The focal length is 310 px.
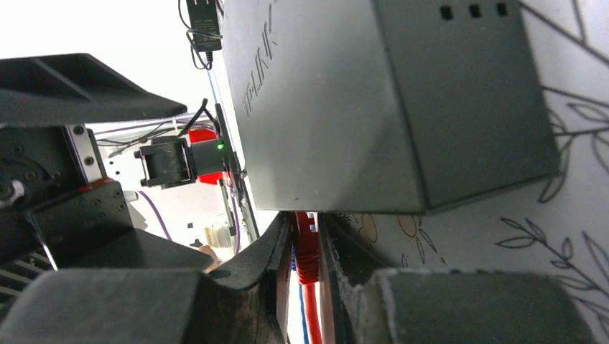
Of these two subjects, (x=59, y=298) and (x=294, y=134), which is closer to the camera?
(x=59, y=298)

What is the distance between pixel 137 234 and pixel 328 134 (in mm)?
203

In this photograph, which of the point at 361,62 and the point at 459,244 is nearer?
the point at 361,62

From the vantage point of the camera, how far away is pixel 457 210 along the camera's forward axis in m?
0.07

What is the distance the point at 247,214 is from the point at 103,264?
343 millimetres

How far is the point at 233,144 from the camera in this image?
0.54m

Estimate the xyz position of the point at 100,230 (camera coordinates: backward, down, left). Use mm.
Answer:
(-200, 36, 135)

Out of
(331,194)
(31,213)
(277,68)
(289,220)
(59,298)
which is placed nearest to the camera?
(59,298)

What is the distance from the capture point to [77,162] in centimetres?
19.0

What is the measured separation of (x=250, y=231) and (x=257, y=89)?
17.03 inches

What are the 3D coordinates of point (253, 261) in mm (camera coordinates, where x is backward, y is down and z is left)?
(-82, 23, 14)

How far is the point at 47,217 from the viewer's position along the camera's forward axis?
17.3 centimetres

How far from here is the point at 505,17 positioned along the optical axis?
0.05m

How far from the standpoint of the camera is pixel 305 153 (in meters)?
0.08

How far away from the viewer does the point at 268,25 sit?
0.300 feet

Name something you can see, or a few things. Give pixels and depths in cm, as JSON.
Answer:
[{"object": "red plug", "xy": [307, 247], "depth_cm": 13.1}, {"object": "switch", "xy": [345, 100], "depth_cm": 5.3}]

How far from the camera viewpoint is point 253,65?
117mm

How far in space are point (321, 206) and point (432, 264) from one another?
0.110ft
